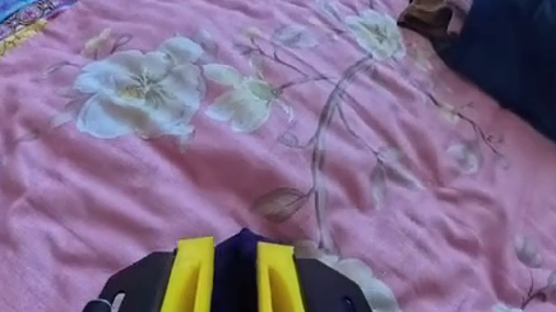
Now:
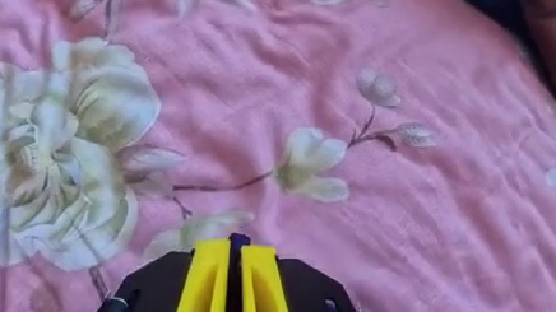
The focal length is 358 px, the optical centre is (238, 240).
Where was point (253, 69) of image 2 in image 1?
[456, 260]
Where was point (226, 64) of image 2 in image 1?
[438, 261]
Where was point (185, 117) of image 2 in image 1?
out of view
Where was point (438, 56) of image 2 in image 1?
[545, 202]
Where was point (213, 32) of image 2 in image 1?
[417, 227]
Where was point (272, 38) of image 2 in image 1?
[456, 224]
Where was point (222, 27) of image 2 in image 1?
[420, 220]
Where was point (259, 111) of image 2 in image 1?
[473, 300]
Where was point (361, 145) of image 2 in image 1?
[533, 306]
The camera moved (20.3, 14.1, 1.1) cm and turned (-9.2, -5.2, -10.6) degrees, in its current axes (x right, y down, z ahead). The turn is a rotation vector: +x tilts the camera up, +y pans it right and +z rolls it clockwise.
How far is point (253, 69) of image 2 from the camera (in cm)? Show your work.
Match in image 1: (456, 260)
Lens distortion: too large to triangulate
Depth ~ 25.5 cm
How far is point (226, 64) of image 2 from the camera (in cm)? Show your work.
Match in image 1: (438, 261)
Lens distortion: too large to triangulate
Depth ~ 25.3 cm
